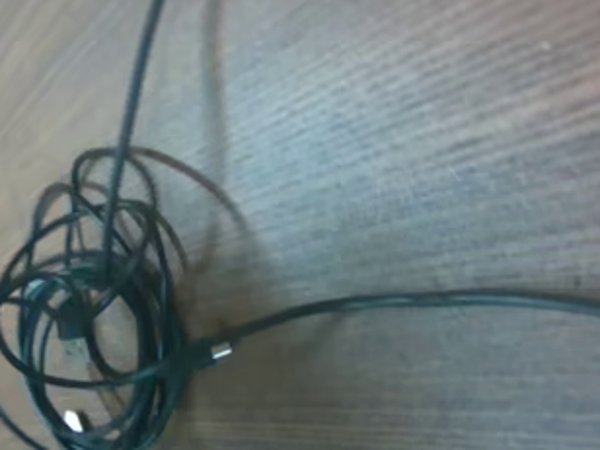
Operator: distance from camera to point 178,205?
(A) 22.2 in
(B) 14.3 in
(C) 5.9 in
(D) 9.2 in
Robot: (D) 9.2 in
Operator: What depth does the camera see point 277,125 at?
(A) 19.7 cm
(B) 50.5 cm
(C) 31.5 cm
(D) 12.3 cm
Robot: (A) 19.7 cm
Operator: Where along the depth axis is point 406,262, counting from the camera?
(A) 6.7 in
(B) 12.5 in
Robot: (A) 6.7 in
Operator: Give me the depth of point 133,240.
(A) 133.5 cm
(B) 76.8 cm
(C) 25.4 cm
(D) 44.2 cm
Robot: (C) 25.4 cm
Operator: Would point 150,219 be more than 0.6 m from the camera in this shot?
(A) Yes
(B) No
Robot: (B) No
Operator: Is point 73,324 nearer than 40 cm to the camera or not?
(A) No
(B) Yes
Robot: (B) Yes
